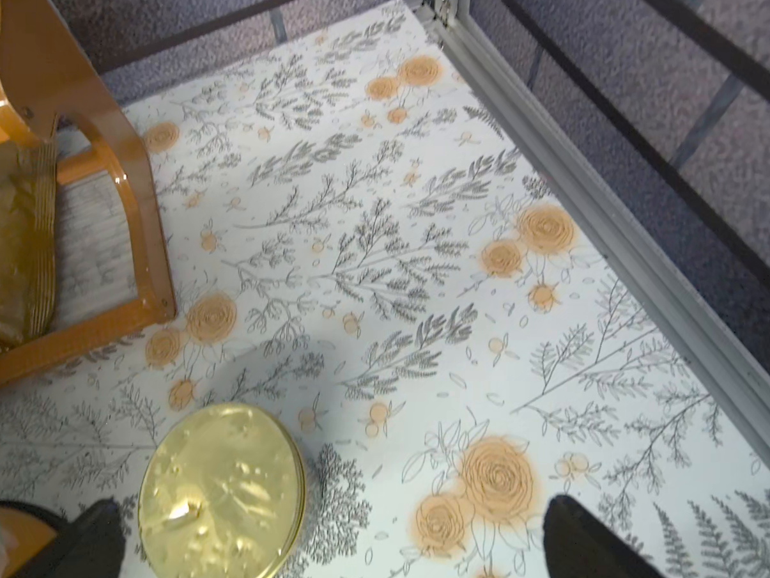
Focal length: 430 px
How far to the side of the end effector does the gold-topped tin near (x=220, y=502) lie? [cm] left by 5.4 cm
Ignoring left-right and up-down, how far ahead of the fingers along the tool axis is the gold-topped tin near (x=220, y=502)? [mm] about 79 mm
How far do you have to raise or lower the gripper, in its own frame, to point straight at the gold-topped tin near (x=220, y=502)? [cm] down by 9.8 cm
